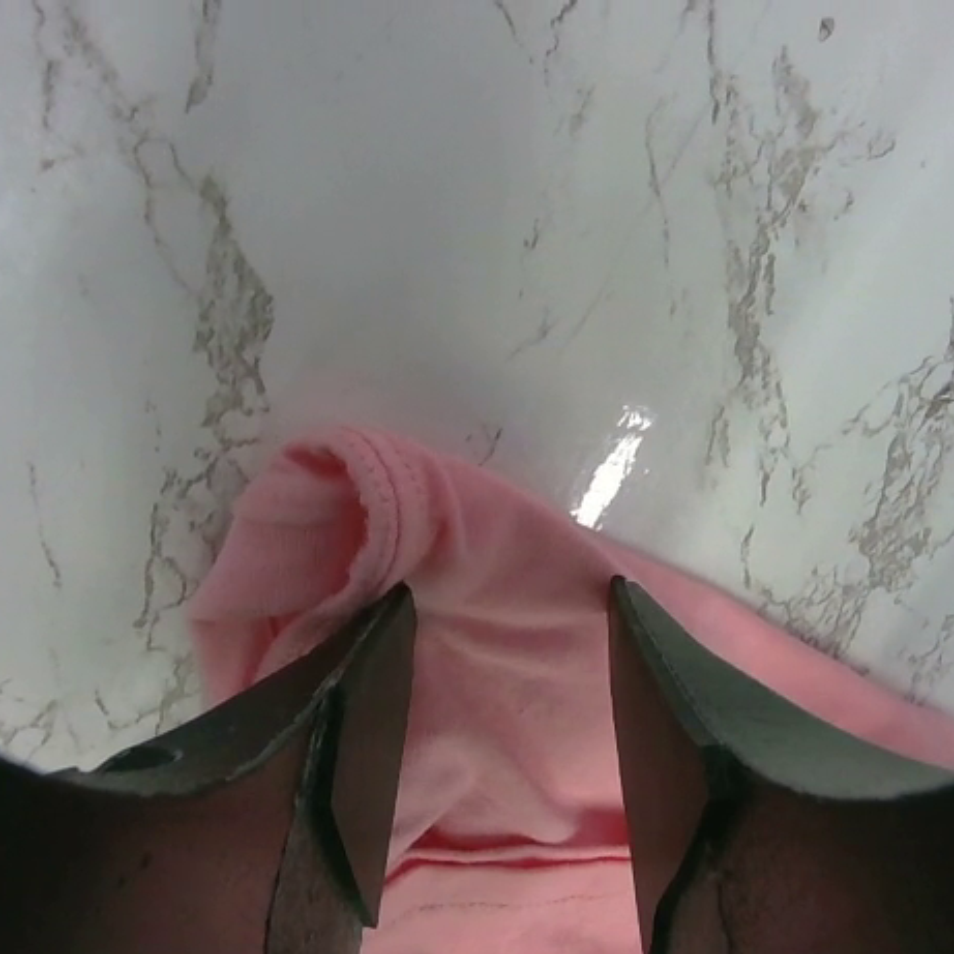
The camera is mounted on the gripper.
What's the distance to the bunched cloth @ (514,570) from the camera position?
roughly 147 millimeters
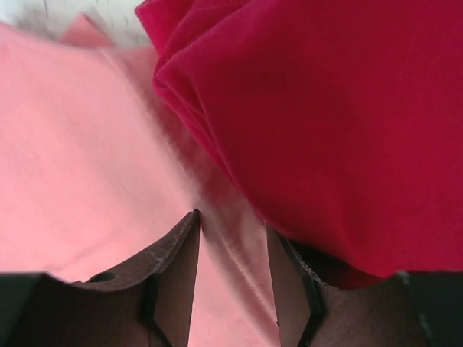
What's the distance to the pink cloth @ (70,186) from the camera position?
roughly 182 millimeters
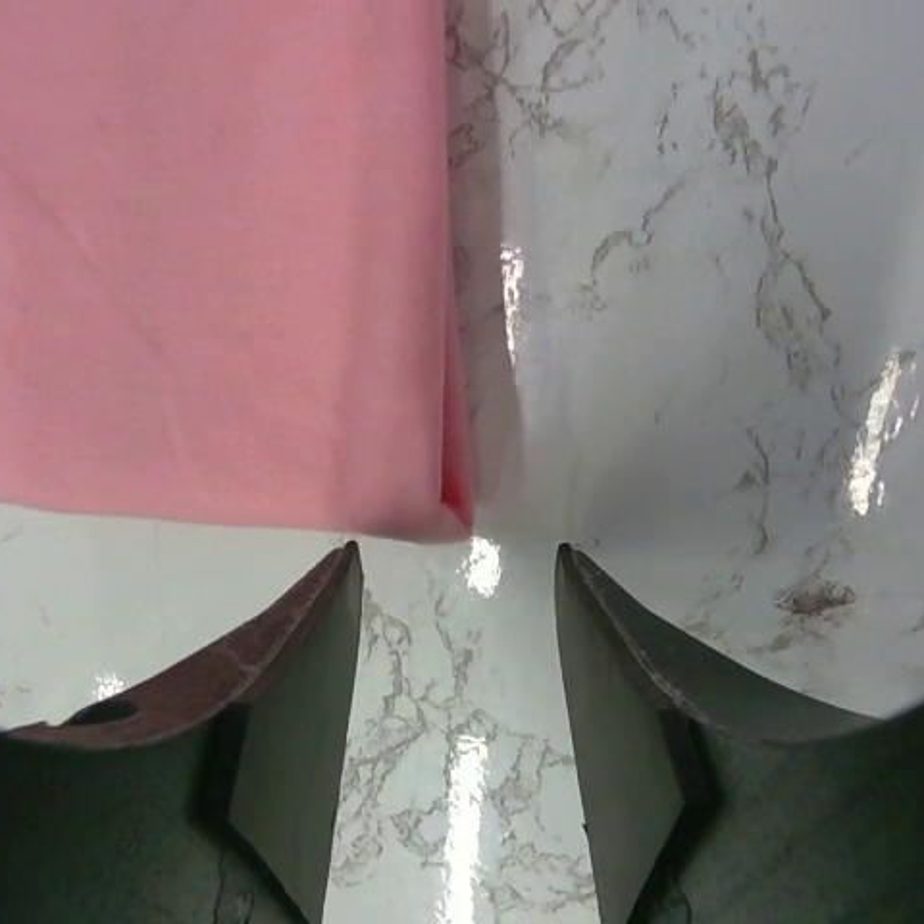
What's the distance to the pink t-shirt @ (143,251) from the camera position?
roughly 162 millimeters
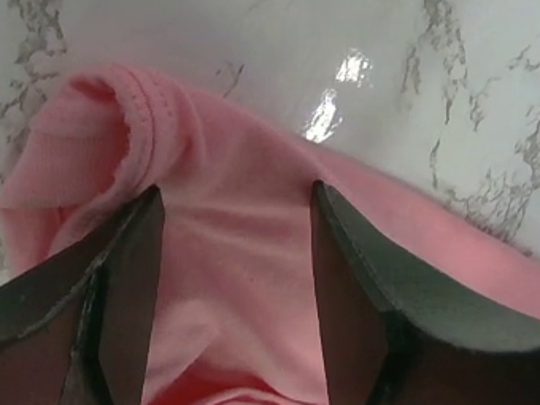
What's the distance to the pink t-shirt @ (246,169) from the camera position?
roughly 147 millimeters
